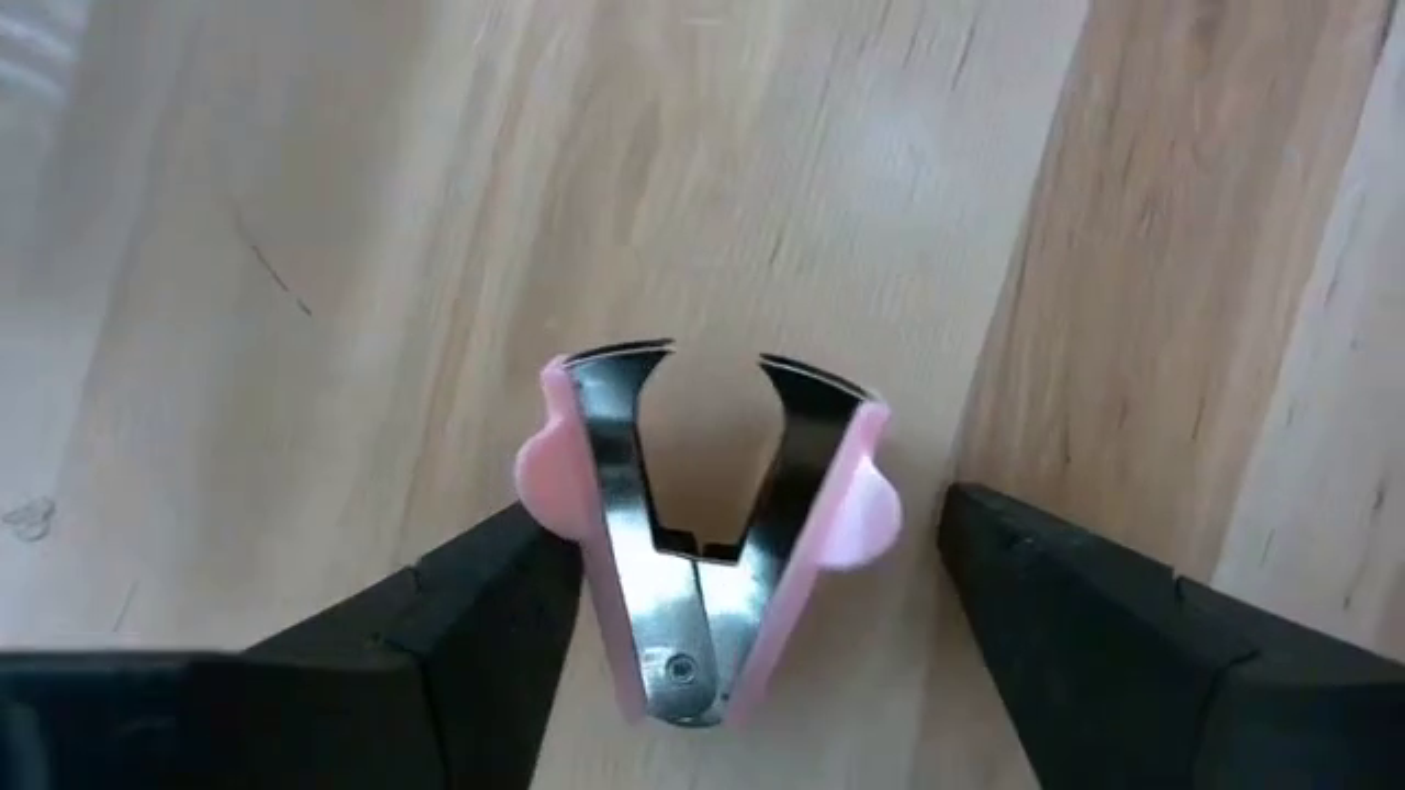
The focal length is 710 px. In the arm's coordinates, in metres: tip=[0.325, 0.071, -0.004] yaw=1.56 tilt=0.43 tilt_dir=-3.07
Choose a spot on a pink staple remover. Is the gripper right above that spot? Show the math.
Pink staple remover: pixel (694, 606)
Spot straight below the gripper: (774, 528)
Error right in the image ≈ -0.010 m
Error up in the image ≈ -0.006 m
Image right, in the arm's axes = (cos(yaw), sin(yaw)) = (cos(1.56), sin(1.56)) = (0.011, 1.000)
Image up, in the arm's axes = (-sin(yaw), cos(yaw)) = (-1.000, 0.011)
Move = error right × image right + error up × image up = -0.010 × (0.011, 1.000) + (-0.006) × (-1.000, 0.011) = (0.006, -0.010) m
New position = tip + move = (0.325, 0.071) + (0.006, -0.010) = (0.331, 0.061) m
Distance to move = √(0.006² + (-0.010)²) = 0.012 m
Lined up (within 0.02 m)? 0.012 < 0.02, so yes
